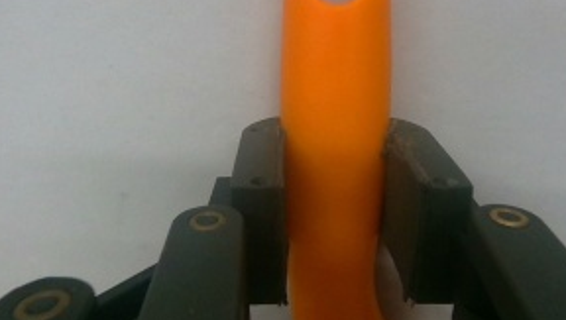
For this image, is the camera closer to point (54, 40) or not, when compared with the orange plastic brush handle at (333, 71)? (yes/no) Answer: no
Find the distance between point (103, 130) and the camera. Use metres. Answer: approximately 0.113 m
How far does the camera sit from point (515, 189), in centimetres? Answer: approximately 10.3 cm
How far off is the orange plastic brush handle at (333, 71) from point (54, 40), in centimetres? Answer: approximately 7.8 cm
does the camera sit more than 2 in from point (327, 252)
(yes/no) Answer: yes
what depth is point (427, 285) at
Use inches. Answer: approximately 2.9 in
